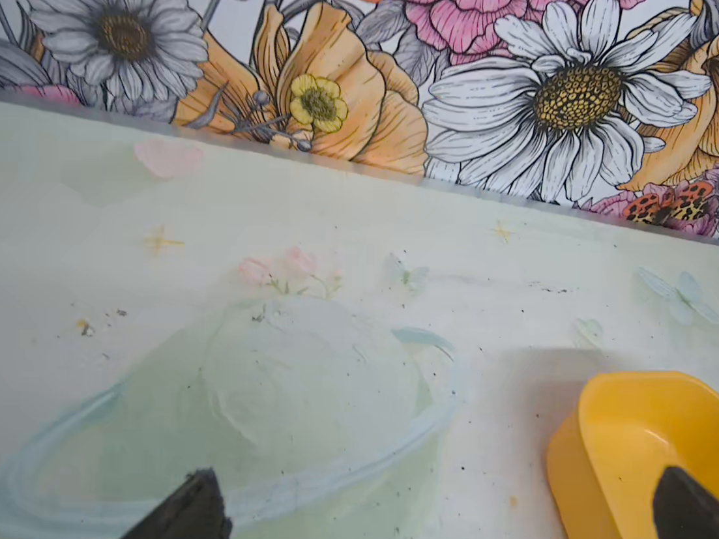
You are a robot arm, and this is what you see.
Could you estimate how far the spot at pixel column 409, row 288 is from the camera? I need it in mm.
390 mm or so.

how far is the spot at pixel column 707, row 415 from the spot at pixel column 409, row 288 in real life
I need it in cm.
I'd say 26.2 cm.

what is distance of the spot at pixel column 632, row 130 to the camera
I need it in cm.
Maybe 49.2 cm.

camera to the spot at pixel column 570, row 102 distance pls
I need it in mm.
I'd estimate 464 mm.

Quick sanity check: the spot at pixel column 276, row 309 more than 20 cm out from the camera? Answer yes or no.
Yes.

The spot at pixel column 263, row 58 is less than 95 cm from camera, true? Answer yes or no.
Yes.

